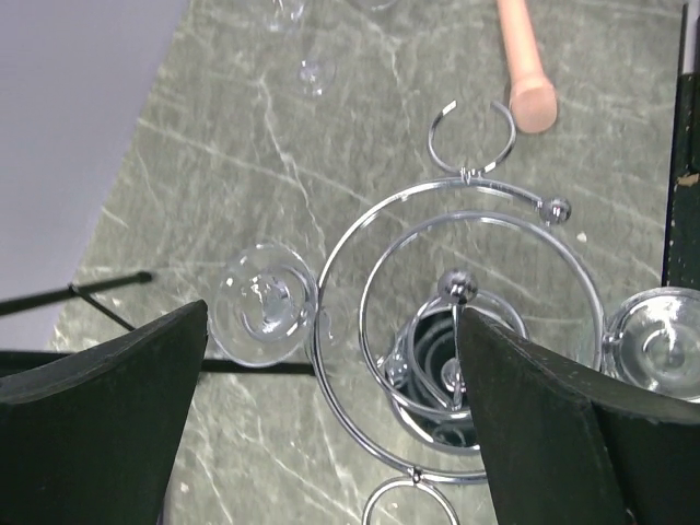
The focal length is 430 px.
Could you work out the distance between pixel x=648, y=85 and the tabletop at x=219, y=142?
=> The segment joining pixel x=648, y=85 and the tabletop at x=219, y=142 has a length of 52.7 cm.
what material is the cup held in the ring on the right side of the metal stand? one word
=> Glass
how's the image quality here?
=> evenly lit, slightly soft
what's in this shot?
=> A gripper's dark fingers over a spiral chrome stand with clear glass cups, on a grey-green marble-patterned surface.
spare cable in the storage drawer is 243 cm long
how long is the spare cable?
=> The spare cable is 243 cm long.
